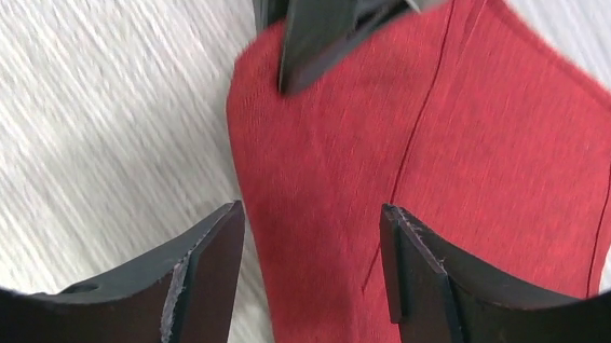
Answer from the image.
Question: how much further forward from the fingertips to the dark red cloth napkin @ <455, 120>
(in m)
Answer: about 0.097 m

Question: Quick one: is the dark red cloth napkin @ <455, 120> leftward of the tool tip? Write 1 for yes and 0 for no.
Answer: 0

